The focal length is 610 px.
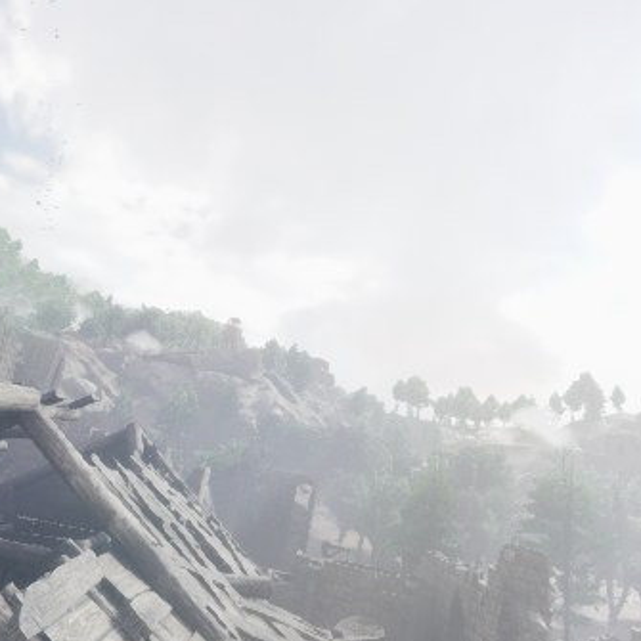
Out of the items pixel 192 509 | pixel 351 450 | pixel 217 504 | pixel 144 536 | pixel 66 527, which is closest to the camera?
pixel 144 536

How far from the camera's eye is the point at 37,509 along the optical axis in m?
19.6

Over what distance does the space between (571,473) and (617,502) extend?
22556 mm

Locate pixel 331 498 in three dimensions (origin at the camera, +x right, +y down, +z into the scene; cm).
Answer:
(111, 1863, 7028)

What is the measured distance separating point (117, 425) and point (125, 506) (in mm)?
54127

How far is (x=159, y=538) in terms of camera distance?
1221cm

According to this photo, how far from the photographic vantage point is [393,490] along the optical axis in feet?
197

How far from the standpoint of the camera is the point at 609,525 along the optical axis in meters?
62.2

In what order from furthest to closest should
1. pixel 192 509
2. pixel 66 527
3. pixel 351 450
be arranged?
1. pixel 351 450
2. pixel 66 527
3. pixel 192 509

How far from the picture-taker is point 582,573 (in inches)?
1624

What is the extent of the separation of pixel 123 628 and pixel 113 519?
2.90 m

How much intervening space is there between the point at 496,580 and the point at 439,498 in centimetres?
1972

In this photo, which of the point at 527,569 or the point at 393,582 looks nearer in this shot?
the point at 527,569

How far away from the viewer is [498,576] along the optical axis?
19.2 m

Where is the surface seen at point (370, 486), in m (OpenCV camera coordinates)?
(4.63, 15.32, 61.82)

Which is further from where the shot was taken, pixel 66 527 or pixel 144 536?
pixel 66 527

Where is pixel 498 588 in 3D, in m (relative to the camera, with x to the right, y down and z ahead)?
(5.05, 7.45, 19.09)

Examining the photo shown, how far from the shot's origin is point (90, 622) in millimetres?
7544

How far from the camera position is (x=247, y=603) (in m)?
14.0

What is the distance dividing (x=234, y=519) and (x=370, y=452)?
112 feet

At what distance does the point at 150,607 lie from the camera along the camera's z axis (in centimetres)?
899

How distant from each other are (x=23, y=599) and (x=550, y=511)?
41507 millimetres

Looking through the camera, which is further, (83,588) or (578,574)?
(578,574)
